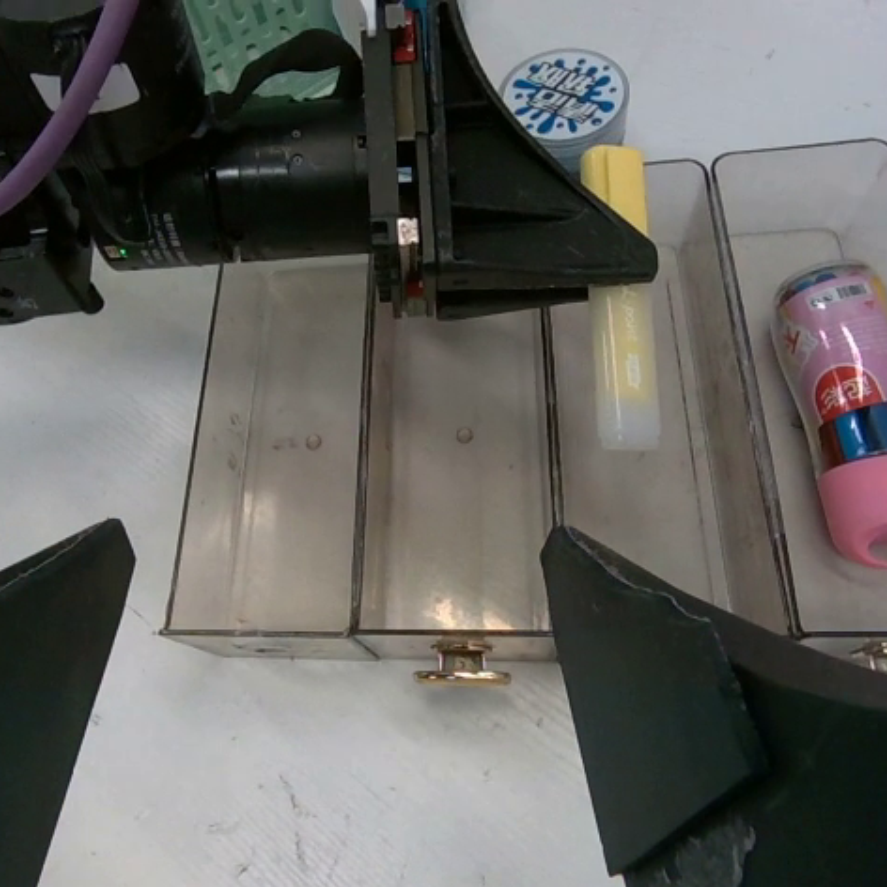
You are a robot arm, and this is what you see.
### To get the highlighter at pixel x=621, y=320 sliding toward the pink glue stick at pixel x=846, y=423, which side of it do I hit, left or right, camera view?
left

### To grab the pink glue stick at pixel x=846, y=423, should the gripper head right or left in the camera's view?
right

### The highlighter at pixel x=621, y=320 lands on which side, left or right, if the image is flipped top-to-bottom?
right

